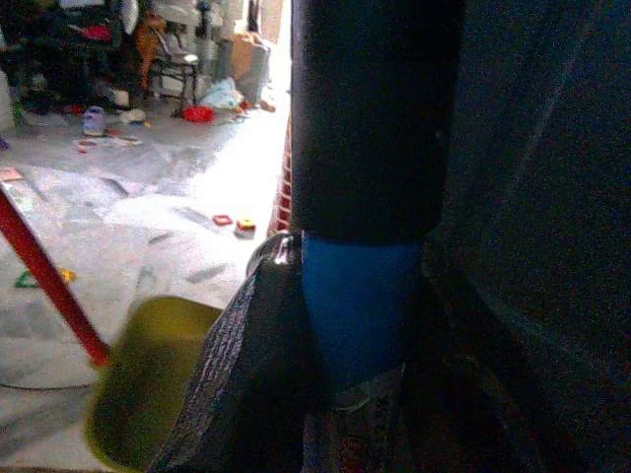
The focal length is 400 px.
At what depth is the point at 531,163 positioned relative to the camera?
379mm

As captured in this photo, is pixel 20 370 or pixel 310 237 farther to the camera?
pixel 20 370

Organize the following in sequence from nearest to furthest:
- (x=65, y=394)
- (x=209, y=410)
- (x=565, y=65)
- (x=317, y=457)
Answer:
(x=209, y=410), (x=317, y=457), (x=565, y=65), (x=65, y=394)

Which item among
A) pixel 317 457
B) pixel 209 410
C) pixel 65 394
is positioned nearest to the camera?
pixel 209 410

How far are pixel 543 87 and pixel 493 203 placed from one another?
0.379 feet

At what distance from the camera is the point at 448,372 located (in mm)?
60

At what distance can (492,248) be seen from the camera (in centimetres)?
42.2

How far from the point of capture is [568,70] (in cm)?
34.2

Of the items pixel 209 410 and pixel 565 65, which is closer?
pixel 209 410

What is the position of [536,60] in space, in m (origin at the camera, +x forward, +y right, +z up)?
(0.352, 0.195, 0.152)

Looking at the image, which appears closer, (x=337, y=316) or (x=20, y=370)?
(x=337, y=316)

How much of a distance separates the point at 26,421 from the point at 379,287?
43.12 inches

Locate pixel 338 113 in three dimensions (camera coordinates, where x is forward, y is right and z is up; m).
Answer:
(0.057, 0.003, 0.017)

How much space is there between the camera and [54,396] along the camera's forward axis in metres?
0.910

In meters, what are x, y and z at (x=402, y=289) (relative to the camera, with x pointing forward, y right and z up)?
(0.064, 0.014, -0.009)

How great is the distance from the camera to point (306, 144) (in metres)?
0.061

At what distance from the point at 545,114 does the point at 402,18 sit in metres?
0.373

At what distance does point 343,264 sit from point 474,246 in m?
0.407

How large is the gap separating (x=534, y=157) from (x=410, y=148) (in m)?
0.378

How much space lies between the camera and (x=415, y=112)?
0.186 feet

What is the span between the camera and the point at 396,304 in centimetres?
6.5

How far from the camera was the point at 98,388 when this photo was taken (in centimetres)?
44.5

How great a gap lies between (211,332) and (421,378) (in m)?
0.036
